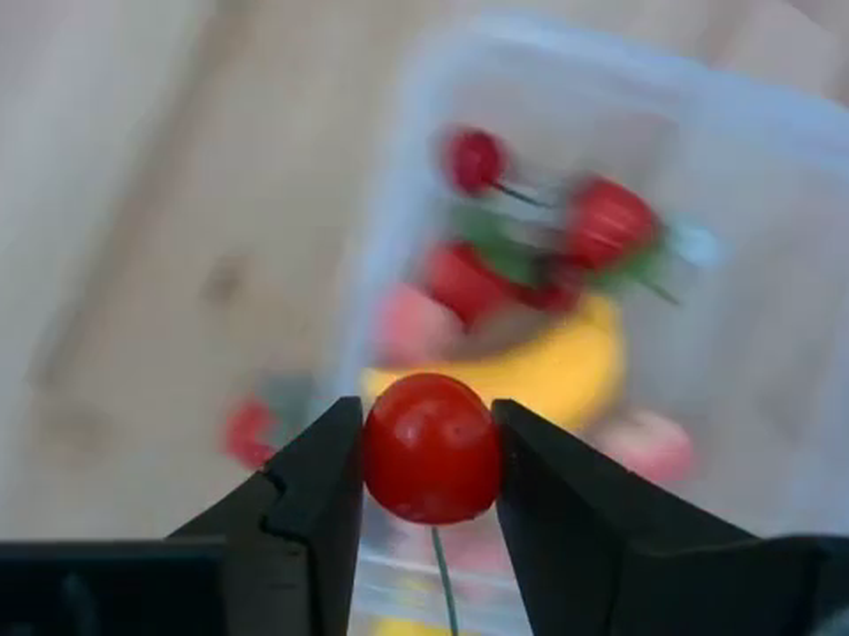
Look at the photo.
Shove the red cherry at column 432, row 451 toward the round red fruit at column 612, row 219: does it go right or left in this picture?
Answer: right
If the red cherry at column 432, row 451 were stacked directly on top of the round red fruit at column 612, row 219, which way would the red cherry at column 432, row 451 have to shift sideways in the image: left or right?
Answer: right
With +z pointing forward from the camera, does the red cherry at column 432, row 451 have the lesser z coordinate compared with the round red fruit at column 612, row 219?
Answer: yes
